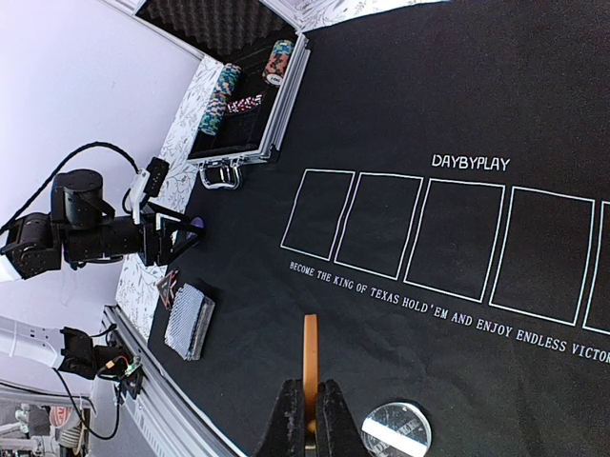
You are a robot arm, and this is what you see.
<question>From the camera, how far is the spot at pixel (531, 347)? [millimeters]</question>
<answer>184</answer>
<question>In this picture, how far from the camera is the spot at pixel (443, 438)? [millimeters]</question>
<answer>201</answer>
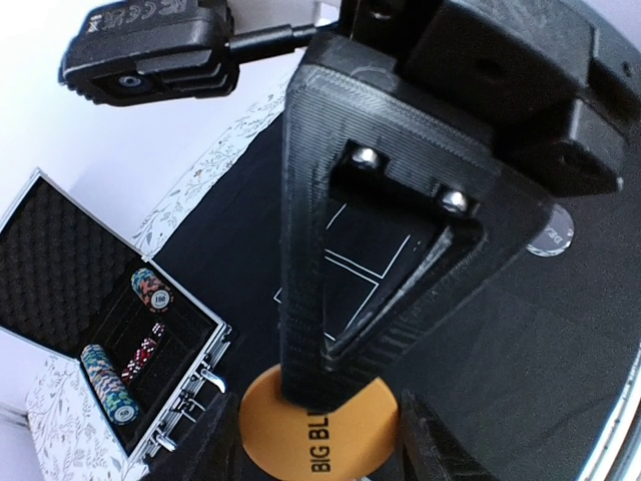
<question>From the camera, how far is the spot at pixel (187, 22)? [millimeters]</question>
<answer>72</answer>
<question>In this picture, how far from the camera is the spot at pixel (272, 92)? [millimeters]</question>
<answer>668</answer>
